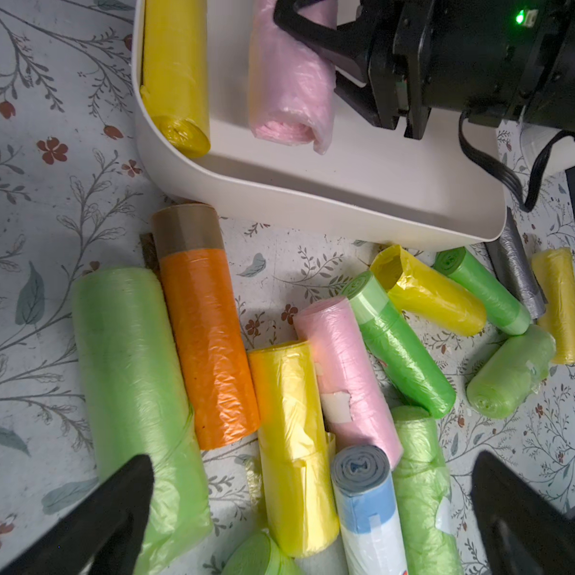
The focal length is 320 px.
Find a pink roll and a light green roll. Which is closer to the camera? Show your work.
Pink roll: pixel (292, 78), depth ≈ 19.7 cm
Light green roll: pixel (139, 408), depth ≈ 17.2 cm
Depths: 17.2 < 19.7
Answer: light green roll
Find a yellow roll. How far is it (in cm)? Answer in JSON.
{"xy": [551, 264], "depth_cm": 47.9}
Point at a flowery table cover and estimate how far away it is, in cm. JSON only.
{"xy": [5, 196], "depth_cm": 19.3}
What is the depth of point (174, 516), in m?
0.174
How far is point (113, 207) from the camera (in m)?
0.223
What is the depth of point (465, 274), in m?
0.365
